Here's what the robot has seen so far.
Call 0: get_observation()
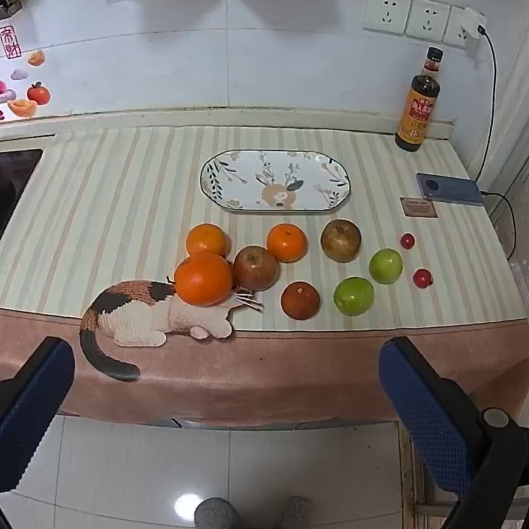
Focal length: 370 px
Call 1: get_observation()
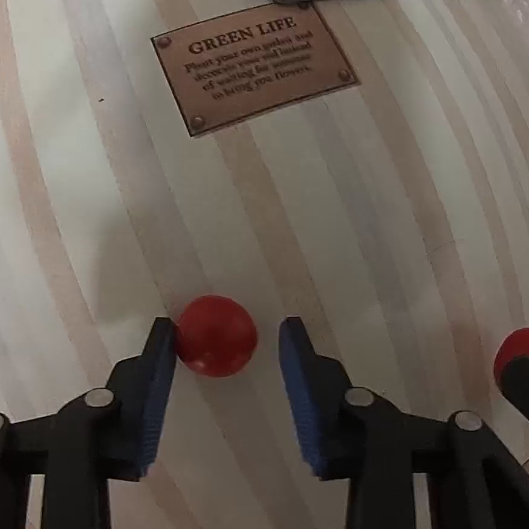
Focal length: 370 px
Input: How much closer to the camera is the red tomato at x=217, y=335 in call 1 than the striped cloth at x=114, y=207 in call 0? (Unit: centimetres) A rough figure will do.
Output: 56 cm.
